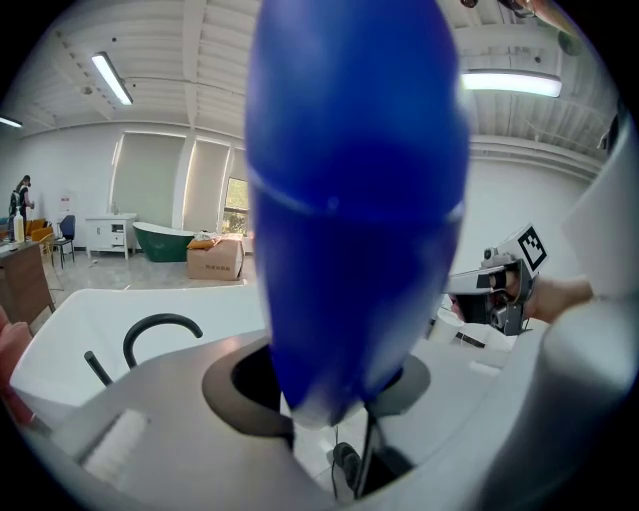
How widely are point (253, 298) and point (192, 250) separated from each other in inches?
60.44

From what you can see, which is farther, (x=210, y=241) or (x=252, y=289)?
(x=210, y=241)

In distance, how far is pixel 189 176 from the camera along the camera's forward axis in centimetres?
242.0

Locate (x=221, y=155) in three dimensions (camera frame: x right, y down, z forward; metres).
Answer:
(-2.233, -2.291, 2.695)

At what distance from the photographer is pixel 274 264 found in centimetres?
5.7

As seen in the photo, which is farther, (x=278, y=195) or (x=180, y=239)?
(x=180, y=239)

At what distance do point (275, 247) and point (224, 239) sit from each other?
238.6cm

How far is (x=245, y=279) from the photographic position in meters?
2.327

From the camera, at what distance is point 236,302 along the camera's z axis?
3.267 ft

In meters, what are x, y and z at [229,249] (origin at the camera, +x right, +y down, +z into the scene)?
(-1.305, -0.086, 1.993)

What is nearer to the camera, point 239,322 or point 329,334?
point 329,334

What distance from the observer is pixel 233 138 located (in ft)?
8.784

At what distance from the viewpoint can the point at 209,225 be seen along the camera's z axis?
9.861 feet

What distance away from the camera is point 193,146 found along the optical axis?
7.254 ft

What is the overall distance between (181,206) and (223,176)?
3.789 feet

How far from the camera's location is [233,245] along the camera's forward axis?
2.014 meters

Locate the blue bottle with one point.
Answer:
(349, 200)

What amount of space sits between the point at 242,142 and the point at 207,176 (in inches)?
45.78
